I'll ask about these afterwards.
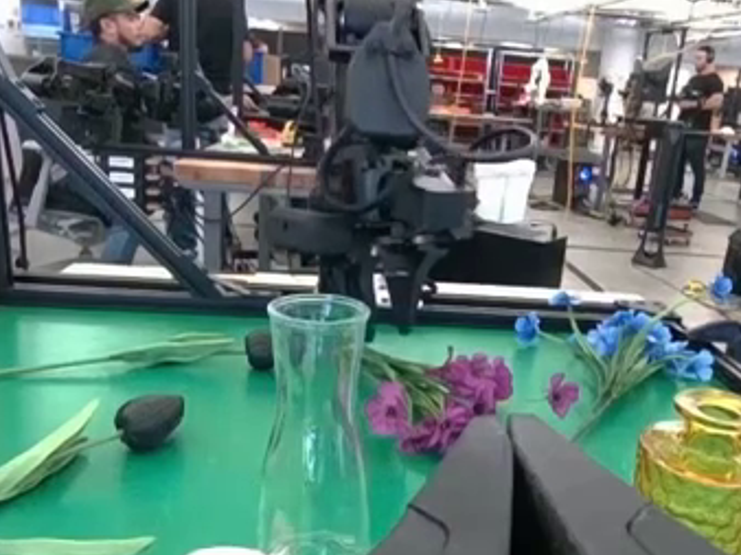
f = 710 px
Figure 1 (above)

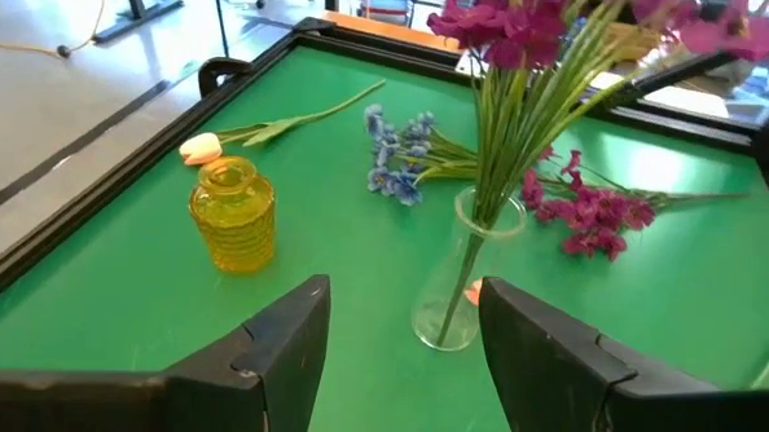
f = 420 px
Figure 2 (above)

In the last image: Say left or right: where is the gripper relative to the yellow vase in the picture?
right

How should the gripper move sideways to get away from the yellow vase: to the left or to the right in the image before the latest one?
left

